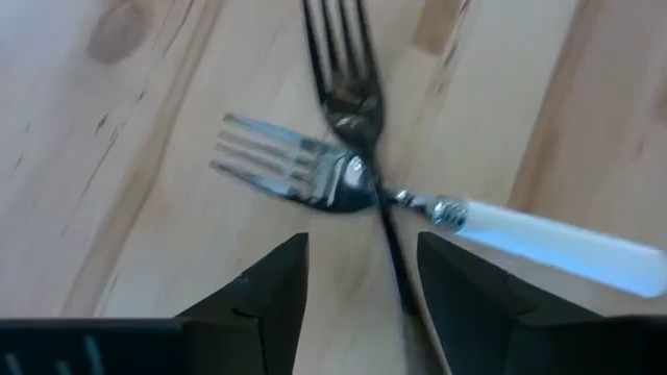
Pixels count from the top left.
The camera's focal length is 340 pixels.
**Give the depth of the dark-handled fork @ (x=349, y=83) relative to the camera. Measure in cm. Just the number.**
12.8

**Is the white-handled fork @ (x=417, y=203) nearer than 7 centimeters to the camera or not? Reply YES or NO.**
NO.

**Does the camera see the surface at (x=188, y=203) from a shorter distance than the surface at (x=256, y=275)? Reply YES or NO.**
NO.

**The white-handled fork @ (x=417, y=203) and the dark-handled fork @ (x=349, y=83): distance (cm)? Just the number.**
5.2

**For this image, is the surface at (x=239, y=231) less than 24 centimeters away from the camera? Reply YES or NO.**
YES.

